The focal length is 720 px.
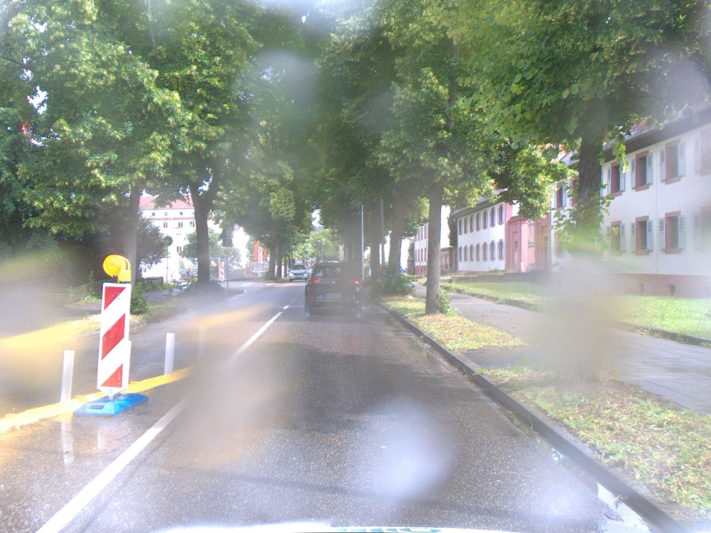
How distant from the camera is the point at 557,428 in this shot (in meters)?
6.42

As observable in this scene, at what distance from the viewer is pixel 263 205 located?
6748 centimetres

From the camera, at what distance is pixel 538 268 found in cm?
4929

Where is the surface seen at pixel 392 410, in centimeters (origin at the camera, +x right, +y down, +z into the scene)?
(37, 140, 736)

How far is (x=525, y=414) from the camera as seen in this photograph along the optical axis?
7.50 metres

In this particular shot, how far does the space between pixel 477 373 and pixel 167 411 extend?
437 centimetres

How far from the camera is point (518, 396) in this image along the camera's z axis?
789cm

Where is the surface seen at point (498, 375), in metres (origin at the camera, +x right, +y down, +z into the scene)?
(1.84, 1.33, 9.27)

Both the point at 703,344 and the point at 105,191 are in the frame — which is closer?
the point at 703,344

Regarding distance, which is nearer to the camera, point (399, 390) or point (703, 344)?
point (399, 390)

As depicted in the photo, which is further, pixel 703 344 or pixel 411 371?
pixel 703 344

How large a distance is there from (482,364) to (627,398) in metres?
3.08

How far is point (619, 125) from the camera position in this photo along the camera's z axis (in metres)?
8.83

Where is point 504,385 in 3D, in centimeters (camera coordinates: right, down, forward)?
(175, 134, 846)

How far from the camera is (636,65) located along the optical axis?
6.98 meters

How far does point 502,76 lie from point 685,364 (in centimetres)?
440

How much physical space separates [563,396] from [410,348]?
5489 millimetres

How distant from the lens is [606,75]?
7.17 metres

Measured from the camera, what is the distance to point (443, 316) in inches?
706

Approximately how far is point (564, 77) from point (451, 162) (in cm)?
1030

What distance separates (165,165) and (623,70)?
13.8m

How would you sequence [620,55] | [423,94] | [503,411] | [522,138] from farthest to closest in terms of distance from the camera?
[423,94]
[522,138]
[503,411]
[620,55]

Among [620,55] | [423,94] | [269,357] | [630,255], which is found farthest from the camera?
[630,255]
